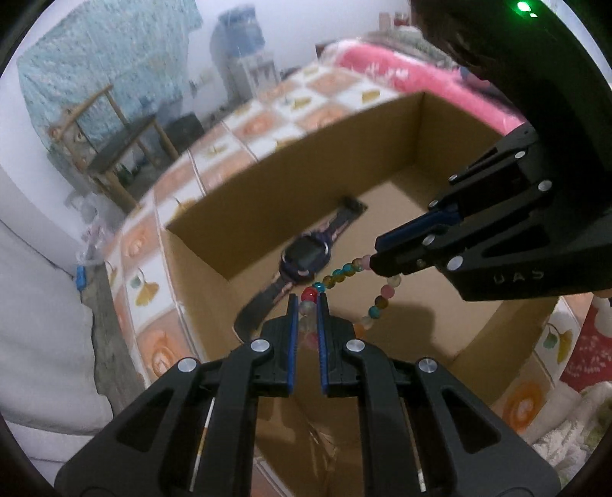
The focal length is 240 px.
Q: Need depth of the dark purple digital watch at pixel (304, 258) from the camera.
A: The dark purple digital watch at pixel (304, 258) sits about 223 mm away.
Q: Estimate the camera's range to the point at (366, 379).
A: 65 mm from the camera.
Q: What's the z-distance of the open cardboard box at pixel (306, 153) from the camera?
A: I'd estimate 195 mm.
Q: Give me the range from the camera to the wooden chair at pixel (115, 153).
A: 669 mm or so.
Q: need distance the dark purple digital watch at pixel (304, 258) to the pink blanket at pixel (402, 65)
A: It's about 498 mm.
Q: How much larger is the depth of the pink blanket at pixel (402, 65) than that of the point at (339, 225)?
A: by 146 mm
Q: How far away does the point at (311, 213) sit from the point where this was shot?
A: I'd estimate 243 mm.
